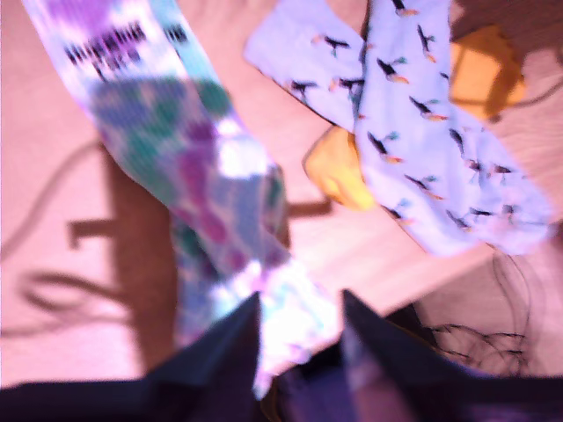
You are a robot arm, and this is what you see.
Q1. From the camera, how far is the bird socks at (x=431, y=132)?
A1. 0.287 meters

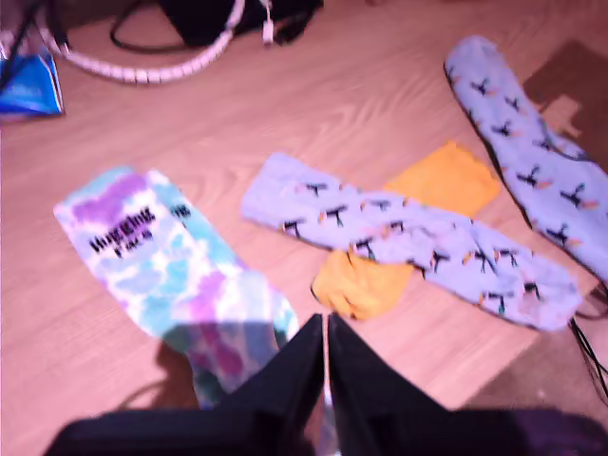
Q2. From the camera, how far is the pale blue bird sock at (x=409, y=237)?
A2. 0.368 meters

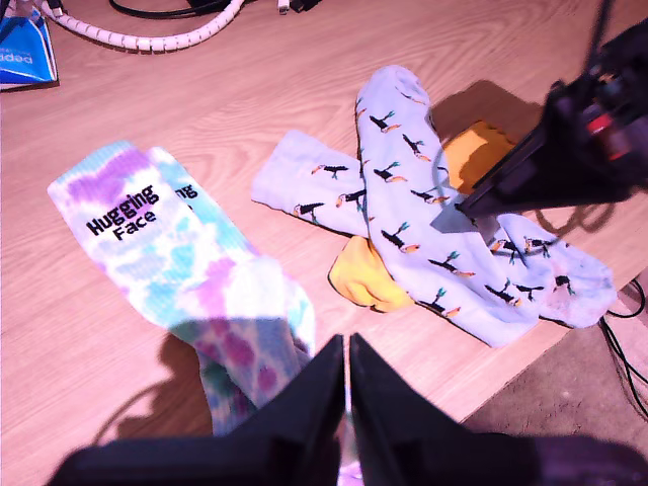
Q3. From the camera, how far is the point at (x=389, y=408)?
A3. 0.088 meters

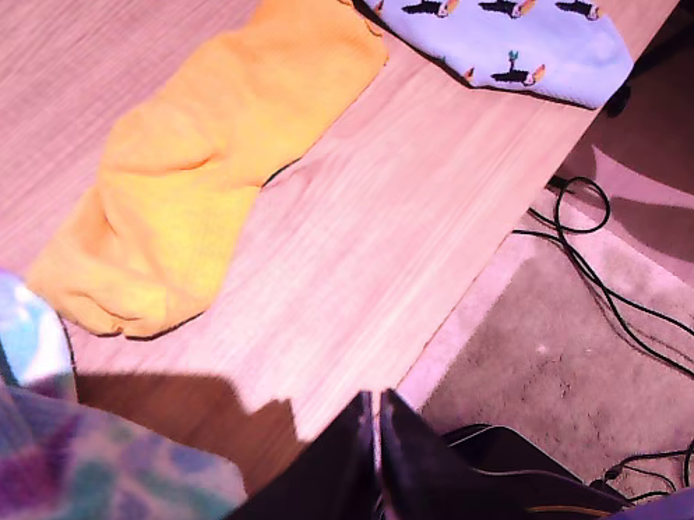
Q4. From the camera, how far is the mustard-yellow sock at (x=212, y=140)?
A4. 0.293 meters

